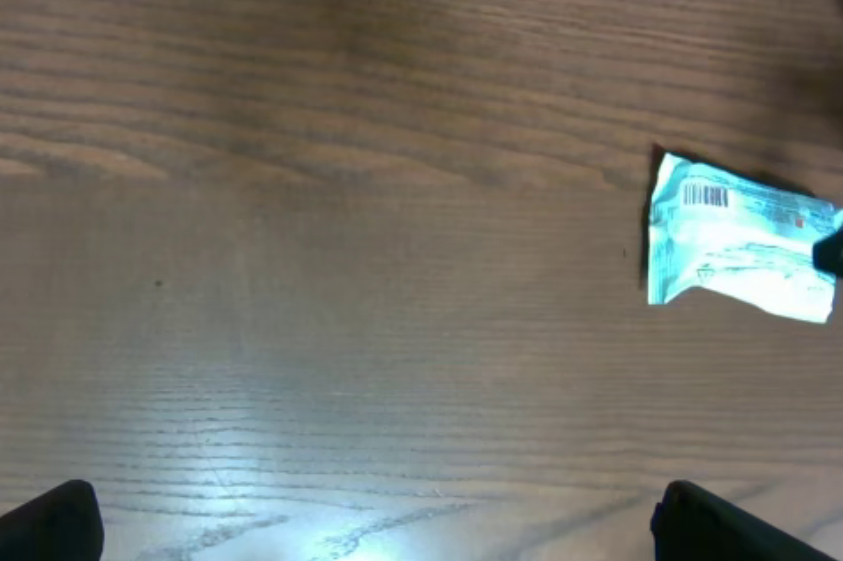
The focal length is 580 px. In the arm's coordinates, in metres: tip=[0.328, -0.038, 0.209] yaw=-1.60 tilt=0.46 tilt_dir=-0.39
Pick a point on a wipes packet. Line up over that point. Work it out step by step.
Wipes packet: pixel (735, 230)
Going straight down, the gripper lands at: (301, 363)
Gap right in the picture: about 0.260 m
Gap up in the picture: about 0.079 m
Picture right, in the arm's axes = (cos(yaw), sin(yaw)) = (cos(-1.60), sin(-1.60)) = (-0.029, -1.000)
Picture up, in the arm's axes = (-sin(yaw), cos(yaw)) = (1.000, -0.029)
Move = gap right * picture right + gap up * picture up = 0.260 * (-0.029, -1.000) + 0.079 * (1.000, -0.029) = (0.071, -0.262) m
Goal = tip + move = (0.328, -0.038) + (0.071, -0.262) = (0.399, -0.300) m
Distance to move = sqrt(0.071^2 + (-0.262)^2) = 0.271 m
Already lined up (within 0.02 m)? 0.271 >= 0.02, so no
